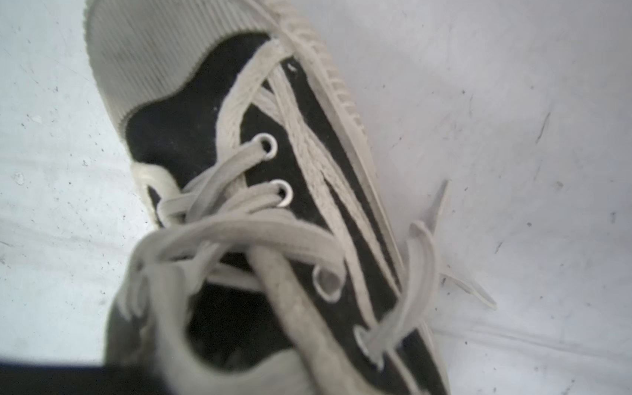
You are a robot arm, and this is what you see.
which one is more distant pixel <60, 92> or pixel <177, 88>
That's pixel <60, 92>.

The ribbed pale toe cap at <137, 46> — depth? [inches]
I'd estimate 3.4 in.

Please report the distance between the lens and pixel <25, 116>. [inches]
I'd estimate 6.8 in.

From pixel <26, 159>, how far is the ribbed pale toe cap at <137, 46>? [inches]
Around 6.8 in.

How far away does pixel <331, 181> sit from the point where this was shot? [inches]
Estimated at 3.3 in.

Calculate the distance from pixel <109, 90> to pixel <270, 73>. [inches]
Looks like 2.8 in.

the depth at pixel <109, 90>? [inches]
Approximately 3.9 in.

